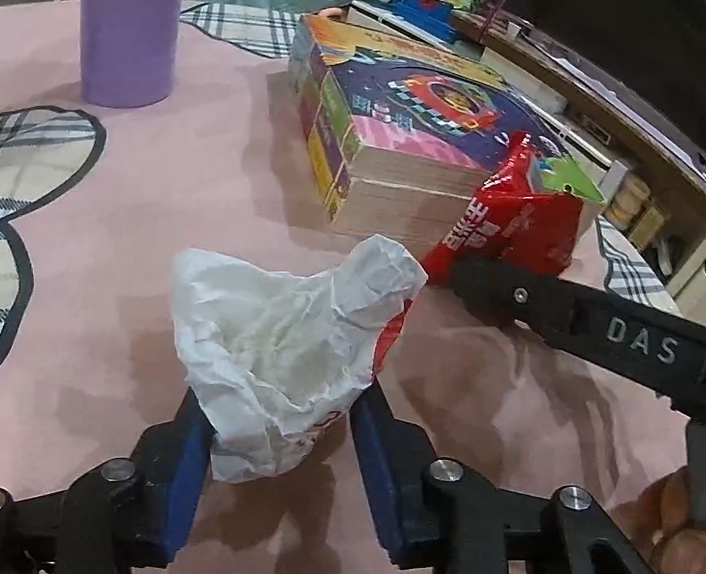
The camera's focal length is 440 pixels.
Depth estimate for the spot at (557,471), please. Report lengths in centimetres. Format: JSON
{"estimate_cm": 15.6}
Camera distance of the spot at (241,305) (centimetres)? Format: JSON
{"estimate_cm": 10.8}
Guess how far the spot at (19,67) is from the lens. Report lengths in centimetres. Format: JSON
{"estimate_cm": 22.4}
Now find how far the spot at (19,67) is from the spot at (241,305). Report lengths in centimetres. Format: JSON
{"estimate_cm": 28.9}
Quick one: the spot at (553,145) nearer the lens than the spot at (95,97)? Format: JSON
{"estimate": false}
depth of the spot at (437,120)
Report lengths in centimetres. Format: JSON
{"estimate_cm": 22.4}
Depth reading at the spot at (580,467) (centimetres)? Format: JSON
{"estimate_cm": 16.1}
